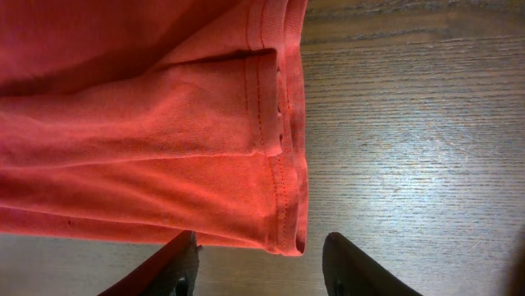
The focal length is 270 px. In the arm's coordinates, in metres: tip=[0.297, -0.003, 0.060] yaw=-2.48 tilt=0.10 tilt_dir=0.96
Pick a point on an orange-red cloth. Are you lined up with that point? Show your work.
Orange-red cloth: pixel (152, 93)
Where the gripper would land: (271, 161)
Offset right in the picture ≈ -0.058 m
Offset up in the picture ≈ 0.040 m
Picture right, in the arm's axes = (cos(yaw), sin(yaw)) = (cos(-2.48), sin(-2.48)) = (-0.789, -0.614)
Picture up, in the arm's axes = (-sin(yaw), cos(yaw)) = (0.614, -0.789)
Move = offset right × picture right + offset up × picture up = -0.058 × (-0.789, -0.614) + 0.040 × (0.614, -0.789) = (0.070, 0.004) m
Goal = tip + move = (0.297, -0.003) + (0.070, 0.004) = (0.367, 0.001) m
Length of the move = √(0.070² + 0.004²) = 0.070 m
Lined up (within 0.02 m)? 0.070 ≥ 0.02, so no
